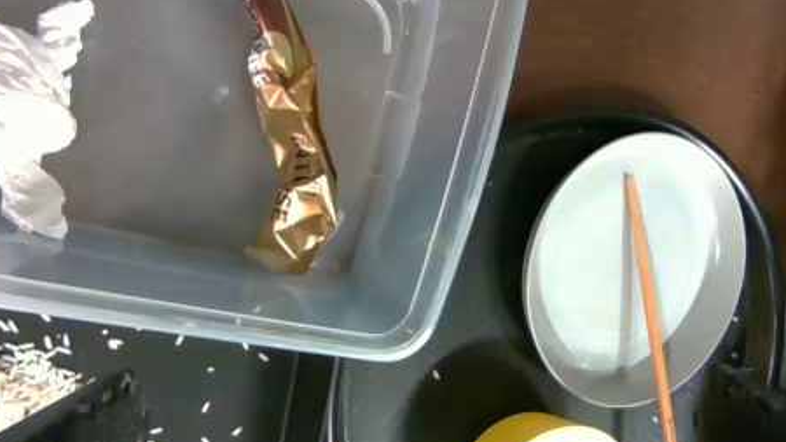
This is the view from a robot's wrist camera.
**distance left right from fingers to the pale round plate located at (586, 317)?
(A) right: 110 mm (B) left: 110 mm**
(A) right: 110 mm

**How far should the hand move laterally to line up with the gold-brown wrapper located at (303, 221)?
(A) left: 59 mm (B) right: 59 mm**
(A) left: 59 mm

**How much distance separates the camera from the pale round plate?
(A) 98 mm (B) 195 mm (C) 386 mm (D) 766 mm**
(C) 386 mm

**Give the depth of the gold-brown wrapper relative to the camera.
(A) 277 mm (B) 468 mm**
(A) 277 mm

